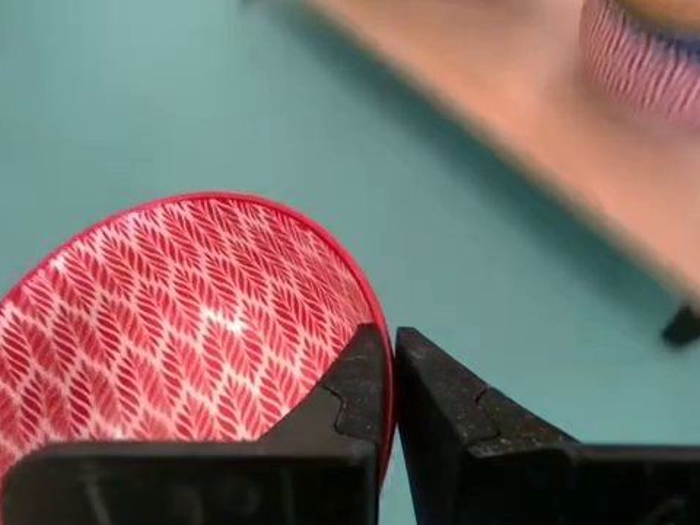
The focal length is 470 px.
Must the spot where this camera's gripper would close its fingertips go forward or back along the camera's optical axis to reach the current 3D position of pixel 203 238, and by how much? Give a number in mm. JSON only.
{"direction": "forward", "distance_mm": 27}

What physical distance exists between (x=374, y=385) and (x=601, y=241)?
0.931 feet

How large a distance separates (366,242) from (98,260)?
0.175m

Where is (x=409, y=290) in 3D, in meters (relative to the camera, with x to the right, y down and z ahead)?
(0.034, 0.017, 0.275)

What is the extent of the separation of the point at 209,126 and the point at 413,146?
0.455 ft

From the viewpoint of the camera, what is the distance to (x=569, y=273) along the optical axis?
29.2 centimetres

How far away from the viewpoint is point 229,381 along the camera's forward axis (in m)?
0.134

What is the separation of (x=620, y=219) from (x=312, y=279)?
20.5 centimetres

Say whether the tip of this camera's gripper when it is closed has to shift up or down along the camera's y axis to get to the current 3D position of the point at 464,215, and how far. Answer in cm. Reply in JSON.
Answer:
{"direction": "up", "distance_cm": 4.9}

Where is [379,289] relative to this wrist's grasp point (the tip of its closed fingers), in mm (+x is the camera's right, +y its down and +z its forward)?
(7, -3, 165)

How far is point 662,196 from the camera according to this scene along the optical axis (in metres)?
0.266

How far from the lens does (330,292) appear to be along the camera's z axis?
0.128 m

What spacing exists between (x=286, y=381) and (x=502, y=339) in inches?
6.76

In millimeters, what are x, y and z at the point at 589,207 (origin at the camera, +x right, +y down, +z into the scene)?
(133, -30, 261)

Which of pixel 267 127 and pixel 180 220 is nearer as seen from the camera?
pixel 180 220

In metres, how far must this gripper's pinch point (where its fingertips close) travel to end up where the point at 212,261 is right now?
0.060

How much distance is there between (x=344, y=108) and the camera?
334 millimetres

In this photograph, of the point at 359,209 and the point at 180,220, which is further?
the point at 359,209

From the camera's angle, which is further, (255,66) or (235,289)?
(255,66)

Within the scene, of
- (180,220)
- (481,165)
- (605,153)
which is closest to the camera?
(180,220)

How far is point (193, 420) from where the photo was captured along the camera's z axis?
131 millimetres

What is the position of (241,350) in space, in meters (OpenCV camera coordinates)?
(-0.031, 0.026, 0.136)

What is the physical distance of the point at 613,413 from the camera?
0.254 meters

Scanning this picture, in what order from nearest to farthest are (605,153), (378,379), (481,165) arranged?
(378,379) < (605,153) < (481,165)

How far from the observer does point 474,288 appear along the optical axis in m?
0.280

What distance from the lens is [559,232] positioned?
30.5 cm

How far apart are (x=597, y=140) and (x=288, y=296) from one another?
233 millimetres
